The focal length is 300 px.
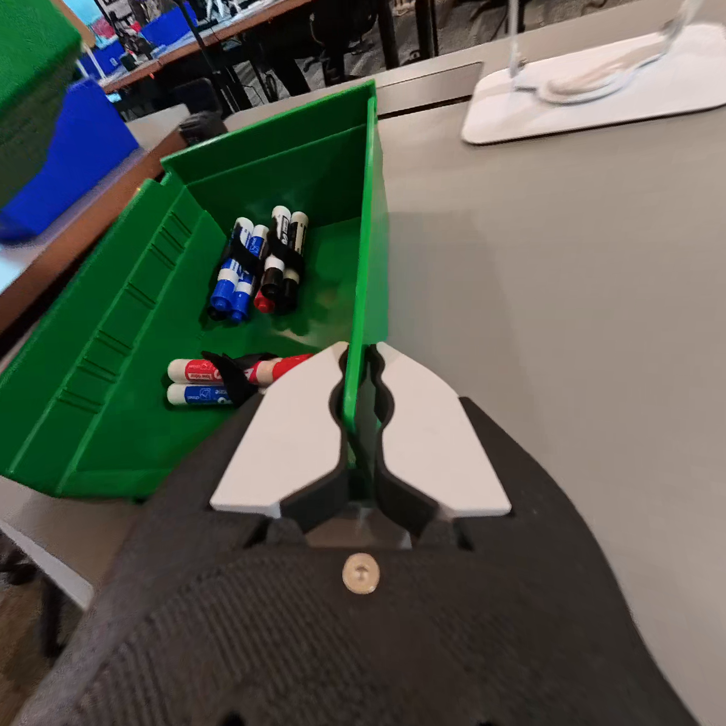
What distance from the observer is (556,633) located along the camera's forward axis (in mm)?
44

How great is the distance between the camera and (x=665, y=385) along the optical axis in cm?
16.3

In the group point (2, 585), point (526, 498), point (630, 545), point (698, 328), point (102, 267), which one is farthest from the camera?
point (2, 585)

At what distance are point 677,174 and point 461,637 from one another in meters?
0.345

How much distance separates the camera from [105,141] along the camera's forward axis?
544 millimetres

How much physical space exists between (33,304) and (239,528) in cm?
61.3

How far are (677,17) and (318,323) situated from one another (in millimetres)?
436

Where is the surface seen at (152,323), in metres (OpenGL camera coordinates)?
(-0.175, 0.033, -0.252)

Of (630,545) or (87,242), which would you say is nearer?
(630,545)

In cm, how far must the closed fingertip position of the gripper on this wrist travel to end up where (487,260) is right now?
15.9

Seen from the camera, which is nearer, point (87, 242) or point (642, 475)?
point (642, 475)

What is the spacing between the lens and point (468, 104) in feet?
1.252

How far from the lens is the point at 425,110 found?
0.408m

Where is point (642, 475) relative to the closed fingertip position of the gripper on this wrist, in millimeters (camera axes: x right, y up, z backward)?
(134, -61, -1)

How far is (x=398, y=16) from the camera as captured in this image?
3.153m

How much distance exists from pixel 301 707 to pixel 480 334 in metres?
0.206

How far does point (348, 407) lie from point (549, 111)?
40.0 centimetres

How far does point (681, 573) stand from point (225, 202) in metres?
0.416

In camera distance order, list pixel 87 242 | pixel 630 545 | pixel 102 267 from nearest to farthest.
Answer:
pixel 630 545 → pixel 102 267 → pixel 87 242

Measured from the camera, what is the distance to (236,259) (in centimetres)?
28.2

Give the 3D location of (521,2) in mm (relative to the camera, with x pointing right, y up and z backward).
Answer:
(742, 1691, -1428)

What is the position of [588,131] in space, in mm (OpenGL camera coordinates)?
(213, 219, -288)

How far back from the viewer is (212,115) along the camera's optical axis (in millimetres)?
511

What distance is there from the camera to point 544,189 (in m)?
0.266

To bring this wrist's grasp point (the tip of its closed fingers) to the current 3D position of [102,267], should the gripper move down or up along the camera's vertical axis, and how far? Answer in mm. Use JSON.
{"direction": "up", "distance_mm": 64}

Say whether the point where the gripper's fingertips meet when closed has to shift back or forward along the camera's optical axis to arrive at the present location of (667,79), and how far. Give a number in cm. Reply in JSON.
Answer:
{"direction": "forward", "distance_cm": 13.9}

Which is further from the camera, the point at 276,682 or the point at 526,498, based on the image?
the point at 526,498
